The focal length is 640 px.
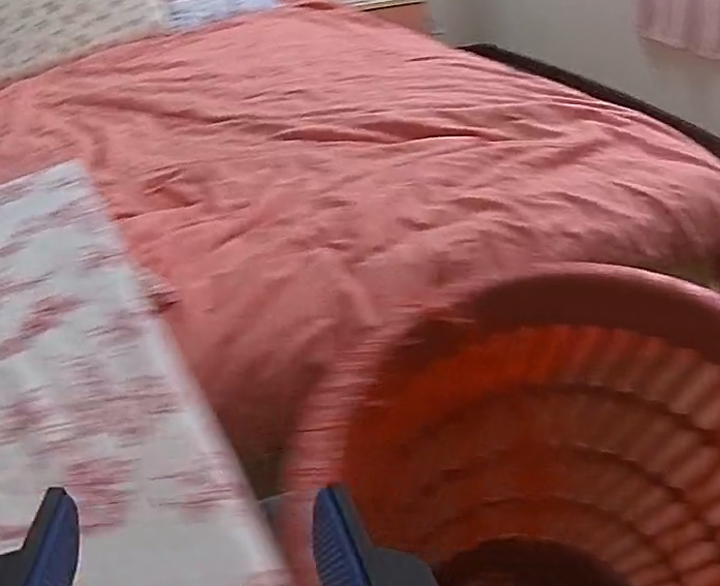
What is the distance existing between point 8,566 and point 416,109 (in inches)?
49.41

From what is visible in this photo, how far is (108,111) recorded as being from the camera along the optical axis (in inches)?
57.07

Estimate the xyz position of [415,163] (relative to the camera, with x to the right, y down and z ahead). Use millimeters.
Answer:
(94, -204, 1002)

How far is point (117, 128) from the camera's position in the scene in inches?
51.64

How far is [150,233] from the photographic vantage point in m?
0.85

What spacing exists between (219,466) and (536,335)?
0.644ft

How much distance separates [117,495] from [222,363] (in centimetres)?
45.2

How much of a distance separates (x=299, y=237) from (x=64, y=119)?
956mm

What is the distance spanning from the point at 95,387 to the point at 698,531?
36.2 centimetres

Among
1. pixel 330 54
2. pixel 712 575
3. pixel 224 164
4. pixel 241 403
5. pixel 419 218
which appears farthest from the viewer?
pixel 330 54

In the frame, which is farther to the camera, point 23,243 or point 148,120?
point 148,120

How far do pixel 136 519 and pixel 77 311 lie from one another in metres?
0.14

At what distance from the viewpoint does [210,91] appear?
4.860 feet

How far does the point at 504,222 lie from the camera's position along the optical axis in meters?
0.84

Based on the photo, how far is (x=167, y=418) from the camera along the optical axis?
0.25m

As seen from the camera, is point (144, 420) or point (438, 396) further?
point (438, 396)

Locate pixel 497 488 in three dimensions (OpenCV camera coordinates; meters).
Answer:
(0.096, 0.125, 0.404)

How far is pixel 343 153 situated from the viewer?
42.91 inches

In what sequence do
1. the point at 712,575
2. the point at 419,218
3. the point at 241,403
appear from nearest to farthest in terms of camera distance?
1. the point at 712,575
2. the point at 241,403
3. the point at 419,218

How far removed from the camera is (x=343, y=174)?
1020mm

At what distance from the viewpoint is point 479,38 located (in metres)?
3.19

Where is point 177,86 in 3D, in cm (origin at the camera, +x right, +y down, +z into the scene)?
(-44.6, -54.1, 153.2)

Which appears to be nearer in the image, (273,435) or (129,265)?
(129,265)
